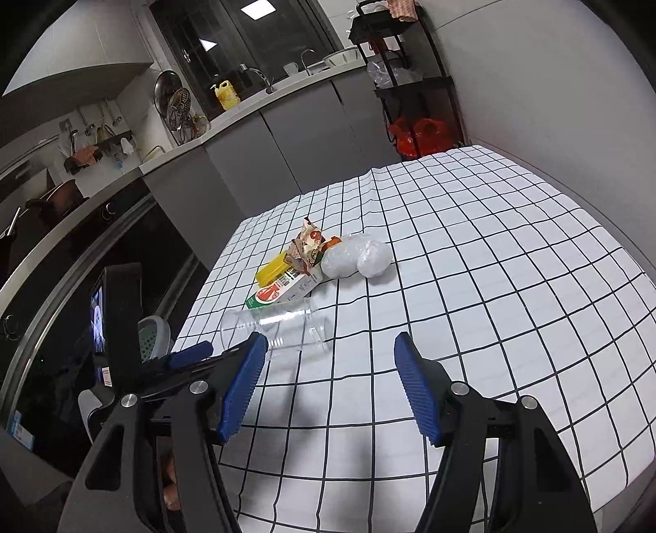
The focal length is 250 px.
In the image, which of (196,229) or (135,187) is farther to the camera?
(196,229)

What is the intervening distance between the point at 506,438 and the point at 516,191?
0.396 meters

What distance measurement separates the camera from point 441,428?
61 mm

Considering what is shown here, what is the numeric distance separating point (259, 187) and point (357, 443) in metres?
1.270

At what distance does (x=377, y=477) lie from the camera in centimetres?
13.9

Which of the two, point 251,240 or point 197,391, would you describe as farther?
point 251,240

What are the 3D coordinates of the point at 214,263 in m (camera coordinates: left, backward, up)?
(0.488, -0.984, 0.072)

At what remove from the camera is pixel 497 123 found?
18.01 inches

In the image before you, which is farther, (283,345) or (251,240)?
(251,240)

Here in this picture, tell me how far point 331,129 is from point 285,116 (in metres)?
0.225

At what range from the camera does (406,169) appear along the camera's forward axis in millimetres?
506

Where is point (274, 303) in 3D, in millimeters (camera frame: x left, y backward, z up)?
(66, -294, -27)

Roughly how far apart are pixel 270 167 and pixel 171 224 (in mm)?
584

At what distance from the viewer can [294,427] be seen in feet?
0.641

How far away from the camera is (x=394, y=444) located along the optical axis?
6.08 inches

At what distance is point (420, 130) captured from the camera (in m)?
0.703

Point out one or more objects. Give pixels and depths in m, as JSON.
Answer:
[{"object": "cup", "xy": [275, 326], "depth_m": 0.262}, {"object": "carton", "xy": [283, 289], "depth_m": 0.299}]

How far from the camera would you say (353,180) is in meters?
0.576
